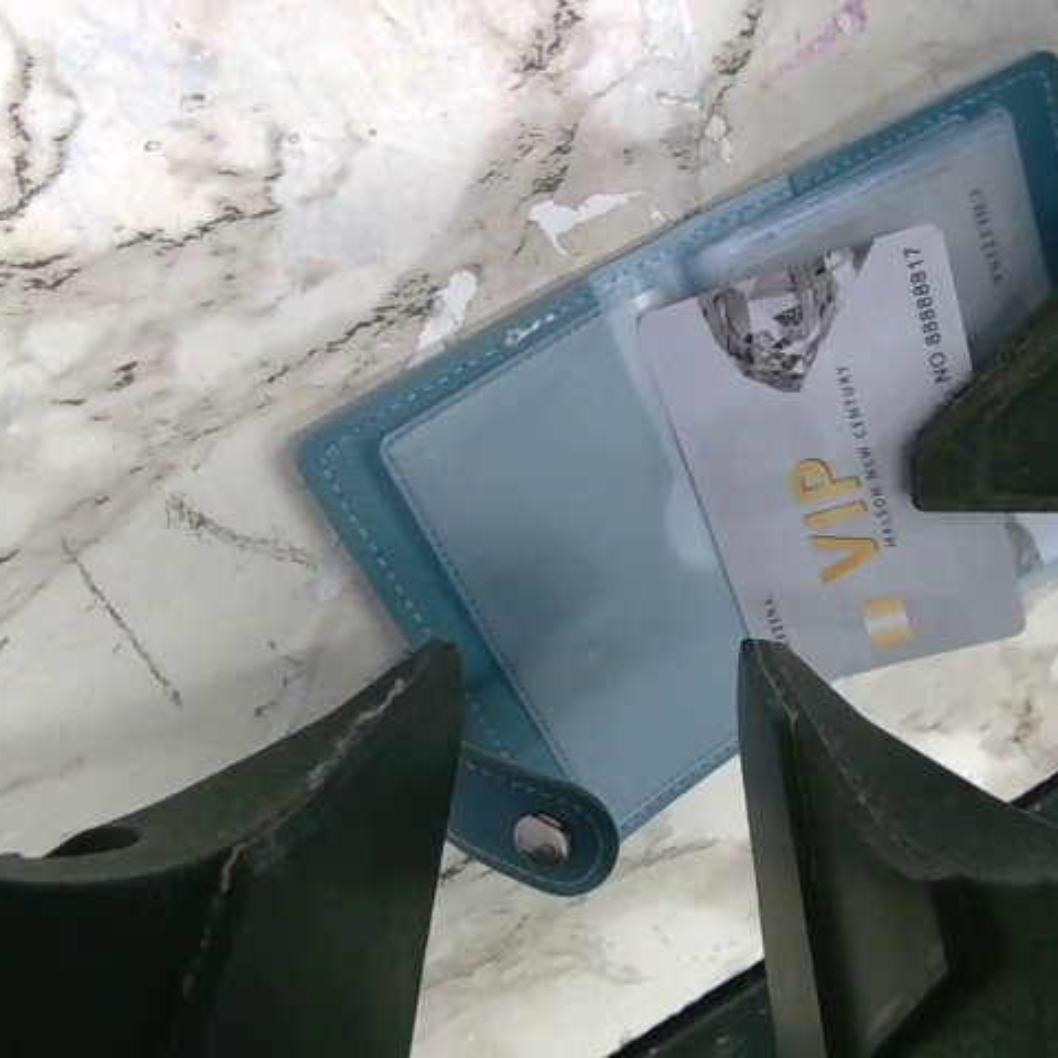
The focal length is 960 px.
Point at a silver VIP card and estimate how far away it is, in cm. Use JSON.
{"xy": [814, 358], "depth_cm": 17.5}
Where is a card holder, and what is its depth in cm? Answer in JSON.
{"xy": [494, 474], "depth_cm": 16.8}
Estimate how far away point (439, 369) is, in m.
0.16
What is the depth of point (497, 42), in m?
0.15
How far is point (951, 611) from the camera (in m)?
0.20
